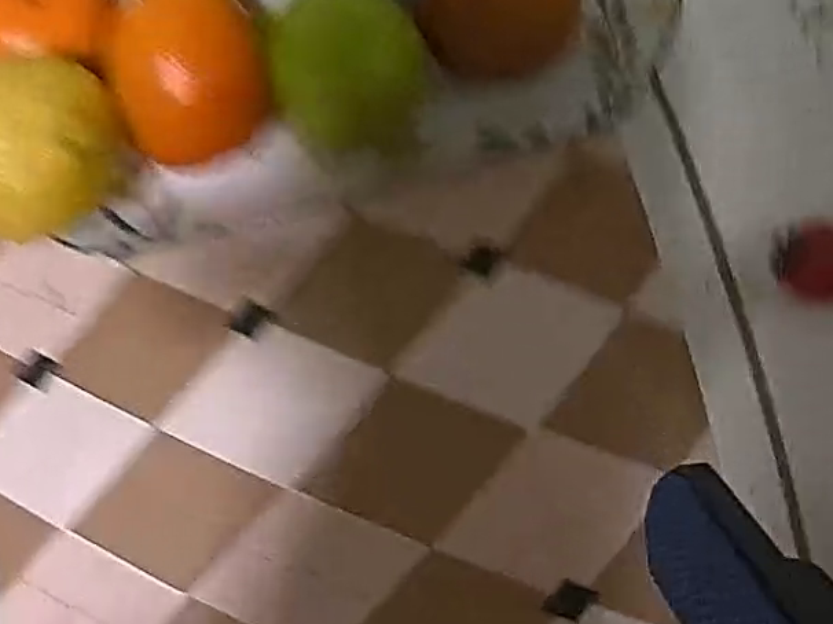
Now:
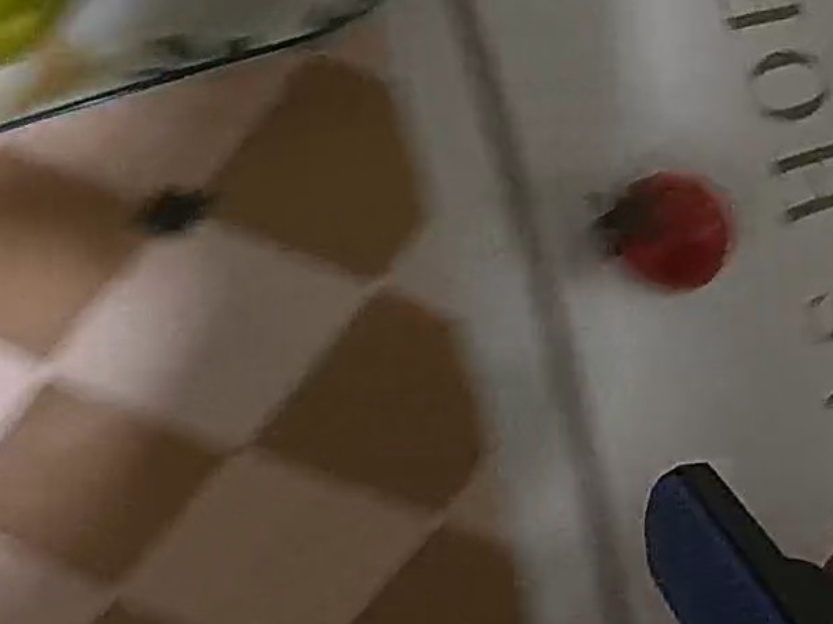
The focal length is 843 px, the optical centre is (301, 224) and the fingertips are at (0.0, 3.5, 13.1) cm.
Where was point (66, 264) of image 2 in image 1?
[401, 297]
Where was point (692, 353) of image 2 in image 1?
out of view
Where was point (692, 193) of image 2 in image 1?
out of view
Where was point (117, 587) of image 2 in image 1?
[432, 543]
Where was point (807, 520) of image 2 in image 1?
out of view
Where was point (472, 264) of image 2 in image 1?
[688, 292]
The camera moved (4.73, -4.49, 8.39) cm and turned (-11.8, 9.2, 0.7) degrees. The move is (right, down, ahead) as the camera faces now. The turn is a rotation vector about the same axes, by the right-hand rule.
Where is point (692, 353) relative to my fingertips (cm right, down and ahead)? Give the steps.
In image 1: out of view, so can't triangulate
Estimated depth ~ 20.1 cm
Right of the camera ~ 10.2 cm
Down from the camera ~ 3.4 cm
From the fingertips = (right, down, depth) - fingertips = (10.2, 3.4, 20.1) - (0.0, 3.5, 13.1) = (10.2, -0.1, 7.0) cm
Would the fingertips close on that exact spot? no
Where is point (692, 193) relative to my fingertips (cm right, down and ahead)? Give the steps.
In image 1: out of view, so can't triangulate
Estimated depth ~ 18.3 cm
Right of the camera ~ 9.2 cm
Down from the camera ~ -0.7 cm
From the fingertips = (right, down, depth) - fingertips = (9.2, -0.7, 18.3) - (0.0, 3.5, 13.1) = (9.2, -4.2, 5.2) cm
Would the fingertips close on that exact spot? no
